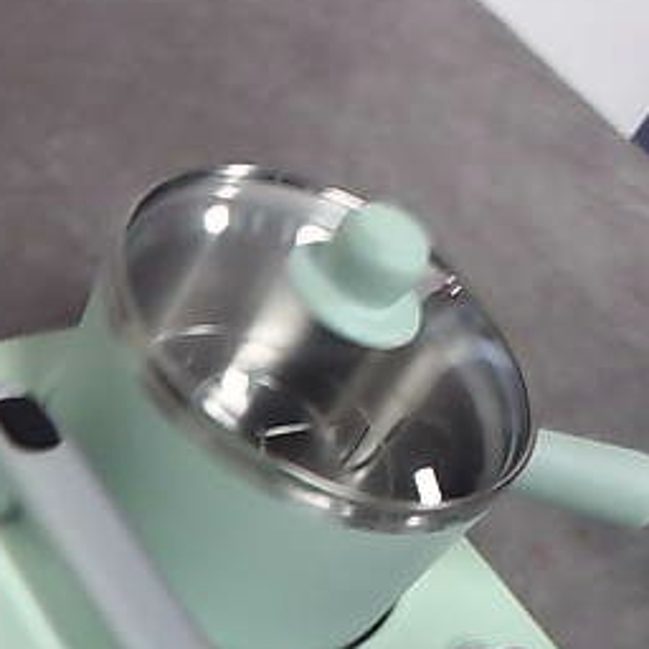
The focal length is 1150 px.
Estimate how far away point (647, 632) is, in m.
0.582
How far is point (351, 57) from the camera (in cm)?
89.1
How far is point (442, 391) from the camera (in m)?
0.414
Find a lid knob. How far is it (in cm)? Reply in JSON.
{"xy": [356, 277], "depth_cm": 35.8}
